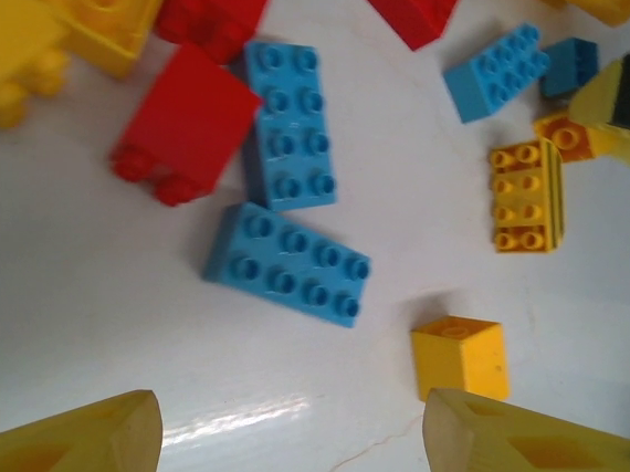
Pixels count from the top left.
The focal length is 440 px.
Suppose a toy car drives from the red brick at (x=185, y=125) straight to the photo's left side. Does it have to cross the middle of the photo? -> no
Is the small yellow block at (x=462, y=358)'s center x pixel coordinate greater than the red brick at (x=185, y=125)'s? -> yes
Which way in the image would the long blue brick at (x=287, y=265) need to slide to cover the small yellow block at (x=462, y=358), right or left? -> right
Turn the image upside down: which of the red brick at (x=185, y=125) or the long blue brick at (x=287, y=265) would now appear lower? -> the red brick
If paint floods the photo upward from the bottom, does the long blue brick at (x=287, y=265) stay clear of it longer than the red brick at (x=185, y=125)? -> no
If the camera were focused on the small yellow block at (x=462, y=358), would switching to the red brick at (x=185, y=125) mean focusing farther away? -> no
